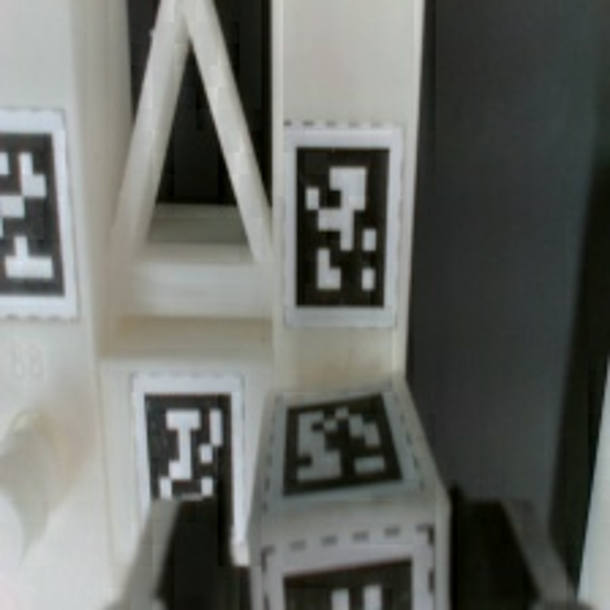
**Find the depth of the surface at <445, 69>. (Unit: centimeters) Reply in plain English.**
The camera is separated from the surface at <445, 69> by 18.1 cm.

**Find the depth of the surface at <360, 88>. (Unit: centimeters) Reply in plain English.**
The camera is separated from the surface at <360, 88> by 9.3 cm.

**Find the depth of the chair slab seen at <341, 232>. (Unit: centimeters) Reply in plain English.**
The camera is separated from the chair slab seen at <341, 232> by 9.6 cm.

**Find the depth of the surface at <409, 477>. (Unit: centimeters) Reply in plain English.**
The camera is separated from the surface at <409, 477> by 6.8 cm.

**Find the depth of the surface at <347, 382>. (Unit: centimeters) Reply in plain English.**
The camera is separated from the surface at <347, 382> by 10.1 cm.

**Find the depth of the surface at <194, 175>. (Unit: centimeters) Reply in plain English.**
The camera is separated from the surface at <194, 175> by 18.5 cm.

